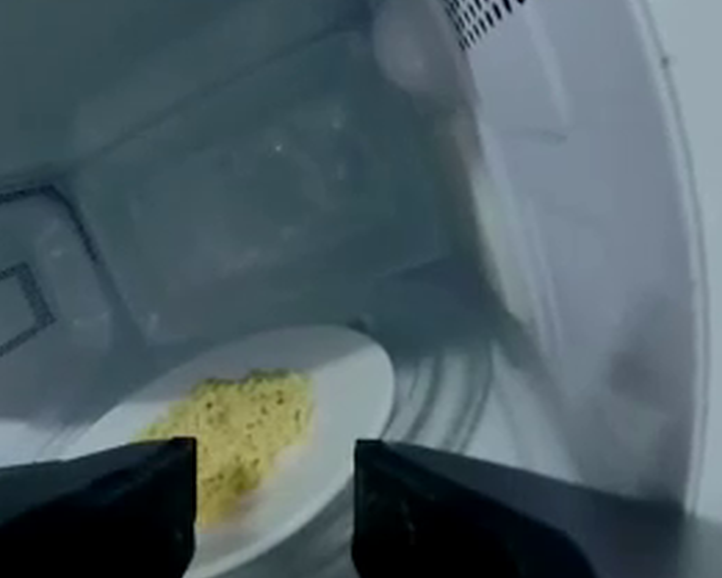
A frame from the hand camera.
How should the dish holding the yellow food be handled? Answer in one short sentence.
Grip it firmly by the rim and keep it level so the food doesn't slide off.
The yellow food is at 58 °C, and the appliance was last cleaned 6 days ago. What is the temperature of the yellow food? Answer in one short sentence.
The yellow food is at 58 °C.
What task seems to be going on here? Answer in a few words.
Microwaving a plate of food
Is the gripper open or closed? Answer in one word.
Open
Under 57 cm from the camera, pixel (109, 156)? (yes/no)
Yes.
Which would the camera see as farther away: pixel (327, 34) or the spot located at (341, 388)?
Pixel (327, 34).
